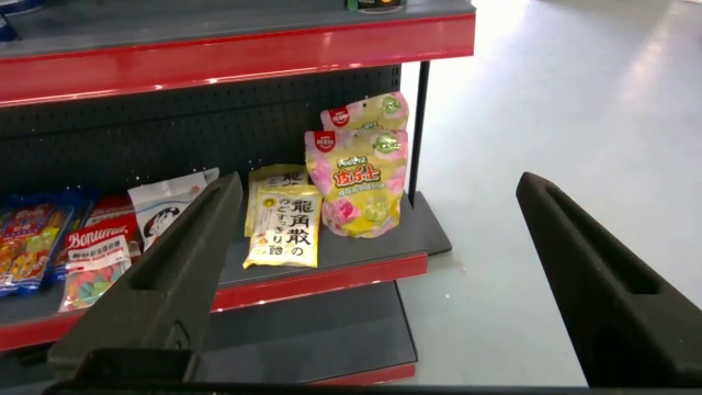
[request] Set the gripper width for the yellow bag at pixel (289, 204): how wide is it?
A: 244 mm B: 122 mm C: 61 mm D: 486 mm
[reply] B: 122 mm
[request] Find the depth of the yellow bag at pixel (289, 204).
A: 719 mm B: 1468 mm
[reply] A: 719 mm
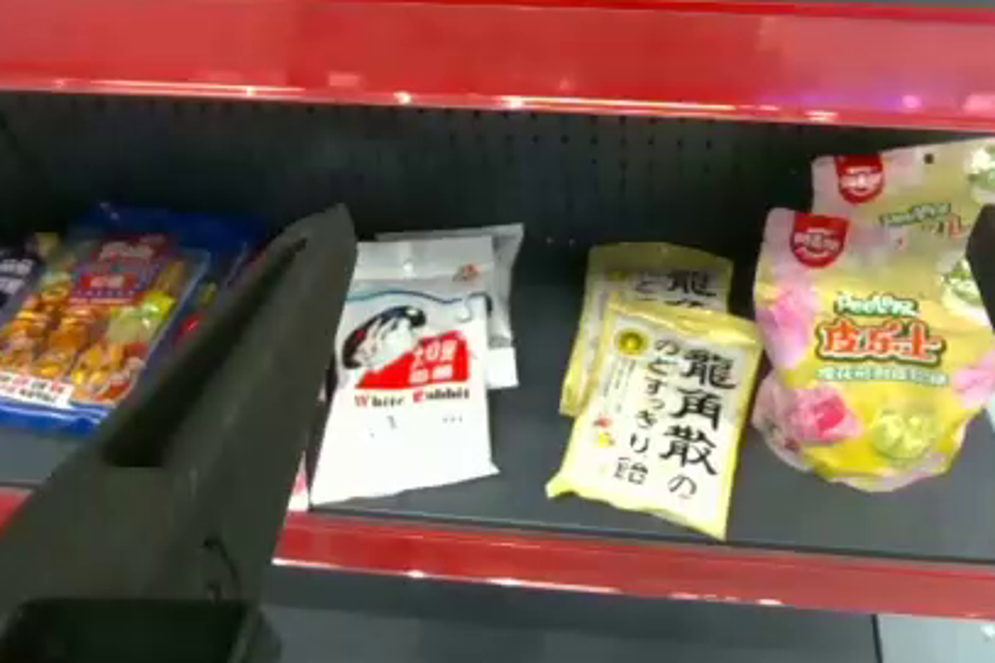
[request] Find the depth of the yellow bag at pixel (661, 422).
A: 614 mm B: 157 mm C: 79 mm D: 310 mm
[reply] A: 614 mm
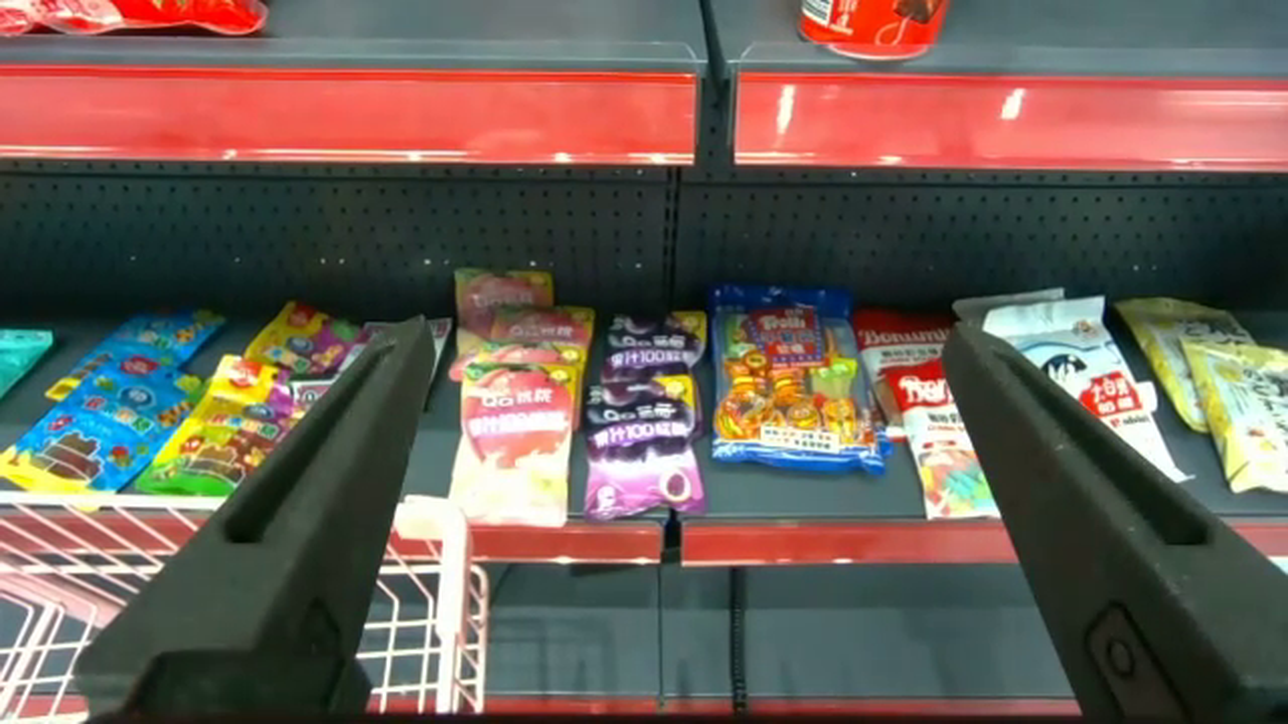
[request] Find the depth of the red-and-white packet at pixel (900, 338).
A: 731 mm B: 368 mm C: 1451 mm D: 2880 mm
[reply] A: 731 mm
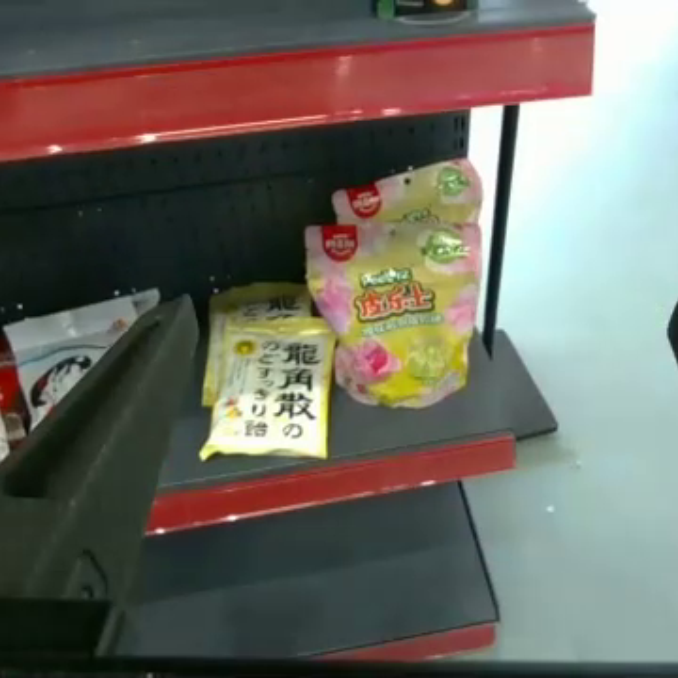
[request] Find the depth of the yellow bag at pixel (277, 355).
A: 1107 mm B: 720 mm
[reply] B: 720 mm
